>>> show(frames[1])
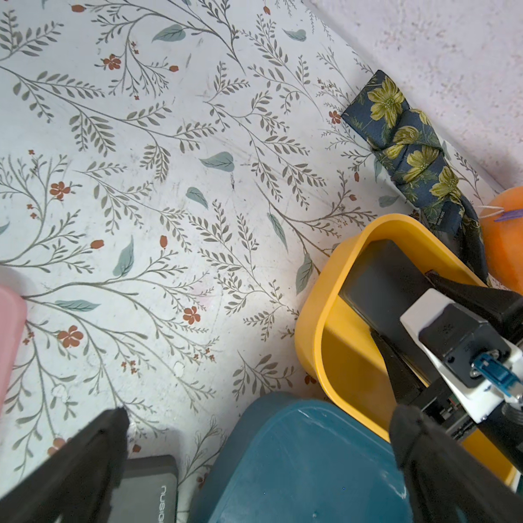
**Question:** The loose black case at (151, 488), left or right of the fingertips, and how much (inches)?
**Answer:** Left 3.2 inches

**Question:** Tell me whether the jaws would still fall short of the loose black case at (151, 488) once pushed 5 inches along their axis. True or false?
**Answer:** False

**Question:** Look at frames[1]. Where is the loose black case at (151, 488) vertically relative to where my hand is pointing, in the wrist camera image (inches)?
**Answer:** Down 5.4 inches

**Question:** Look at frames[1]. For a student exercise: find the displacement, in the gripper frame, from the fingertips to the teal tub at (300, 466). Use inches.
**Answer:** Right 1.1 inches, down 7.2 inches, forward 3.6 inches

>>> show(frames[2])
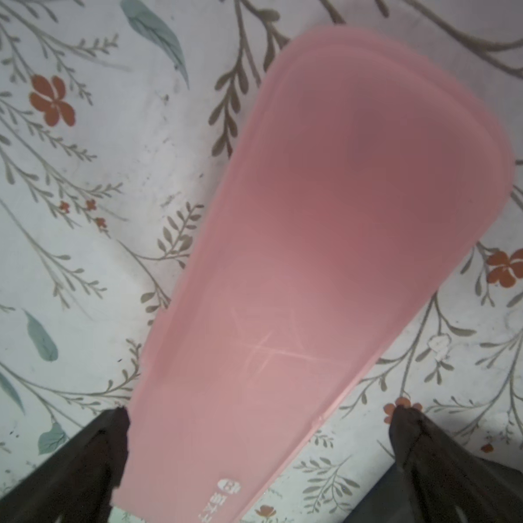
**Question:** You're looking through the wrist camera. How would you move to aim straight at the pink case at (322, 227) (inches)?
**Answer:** Right 0.7 inches, up 2.1 inches

